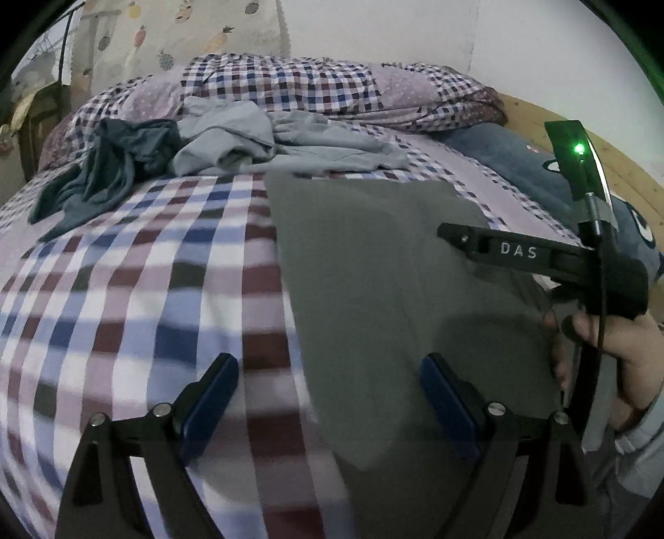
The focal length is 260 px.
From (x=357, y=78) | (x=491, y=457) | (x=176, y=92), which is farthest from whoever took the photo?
(x=357, y=78)

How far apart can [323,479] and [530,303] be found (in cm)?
18.7

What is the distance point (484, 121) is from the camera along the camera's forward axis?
77.1 centimetres

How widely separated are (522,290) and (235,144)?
35.8 centimetres

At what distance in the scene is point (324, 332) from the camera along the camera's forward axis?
12.6 centimetres

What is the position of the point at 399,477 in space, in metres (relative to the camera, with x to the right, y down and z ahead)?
(0.031, 0.079, 0.082)

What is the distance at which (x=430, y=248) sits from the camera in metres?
0.174

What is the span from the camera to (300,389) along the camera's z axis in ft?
0.369

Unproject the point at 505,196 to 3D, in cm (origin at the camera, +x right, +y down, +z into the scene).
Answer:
(45.7, -23.2, 50.2)

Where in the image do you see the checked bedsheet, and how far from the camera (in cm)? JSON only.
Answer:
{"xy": [125, 299], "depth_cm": 12.7}

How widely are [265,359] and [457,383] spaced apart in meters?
0.088

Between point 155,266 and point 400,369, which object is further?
point 155,266

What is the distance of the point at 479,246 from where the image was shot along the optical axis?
15.3 centimetres

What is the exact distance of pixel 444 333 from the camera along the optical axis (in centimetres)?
13.3

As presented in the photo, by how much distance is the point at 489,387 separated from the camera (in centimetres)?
11.2

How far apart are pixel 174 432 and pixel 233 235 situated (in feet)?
0.496

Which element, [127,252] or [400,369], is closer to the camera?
[400,369]

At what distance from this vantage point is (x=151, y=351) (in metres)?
0.110
